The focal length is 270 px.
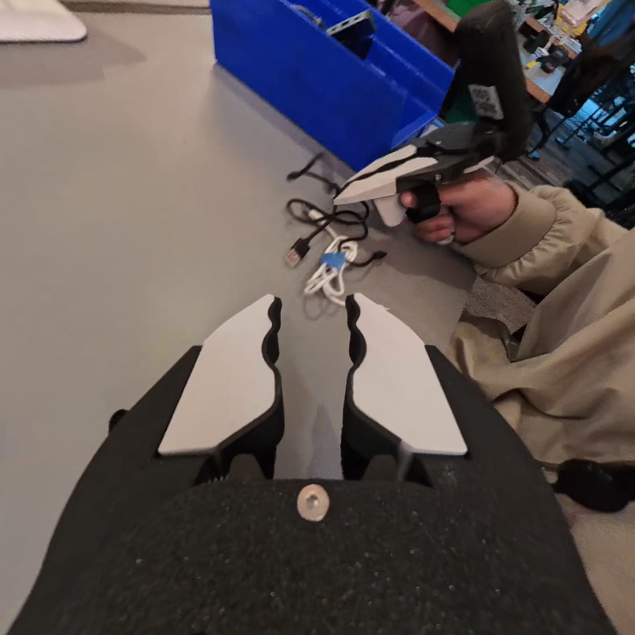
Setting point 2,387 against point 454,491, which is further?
point 2,387

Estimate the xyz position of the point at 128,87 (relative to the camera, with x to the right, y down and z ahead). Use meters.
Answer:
(-0.205, -0.249, 0.289)

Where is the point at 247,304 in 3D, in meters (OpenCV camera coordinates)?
(-0.058, -0.011, 0.221)

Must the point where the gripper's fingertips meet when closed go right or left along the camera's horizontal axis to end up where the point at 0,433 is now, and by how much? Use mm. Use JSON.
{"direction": "left", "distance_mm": 163}

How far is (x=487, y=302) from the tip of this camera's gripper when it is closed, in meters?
1.631

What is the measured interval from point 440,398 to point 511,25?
0.286m

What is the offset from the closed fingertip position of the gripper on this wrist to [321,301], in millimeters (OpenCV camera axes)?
(6, -5, 105)

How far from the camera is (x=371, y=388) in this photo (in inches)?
3.02

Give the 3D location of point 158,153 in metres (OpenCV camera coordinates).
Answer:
(-0.156, -0.160, 0.261)

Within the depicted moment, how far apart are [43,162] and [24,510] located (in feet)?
0.813

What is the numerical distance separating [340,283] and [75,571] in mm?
230

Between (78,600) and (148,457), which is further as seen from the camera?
(148,457)

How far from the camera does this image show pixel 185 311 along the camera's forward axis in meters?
0.200

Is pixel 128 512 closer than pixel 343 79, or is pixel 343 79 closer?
pixel 128 512

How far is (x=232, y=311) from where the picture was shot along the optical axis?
0.213 metres

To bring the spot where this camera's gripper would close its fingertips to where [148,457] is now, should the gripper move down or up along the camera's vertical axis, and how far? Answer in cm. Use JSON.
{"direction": "down", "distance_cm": 4.1}

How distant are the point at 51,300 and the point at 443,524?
237 millimetres

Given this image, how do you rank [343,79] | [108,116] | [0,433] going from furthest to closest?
[343,79] → [108,116] → [0,433]

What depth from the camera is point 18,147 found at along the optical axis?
214 mm

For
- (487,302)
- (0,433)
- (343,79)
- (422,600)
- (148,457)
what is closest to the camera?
(422,600)

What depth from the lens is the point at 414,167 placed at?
0.828ft

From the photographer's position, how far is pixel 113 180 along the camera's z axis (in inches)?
9.05

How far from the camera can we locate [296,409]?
0.195 meters

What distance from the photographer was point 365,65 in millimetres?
275

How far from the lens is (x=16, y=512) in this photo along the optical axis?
128 mm

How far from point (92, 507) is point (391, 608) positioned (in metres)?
0.056

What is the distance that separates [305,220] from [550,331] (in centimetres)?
31.0
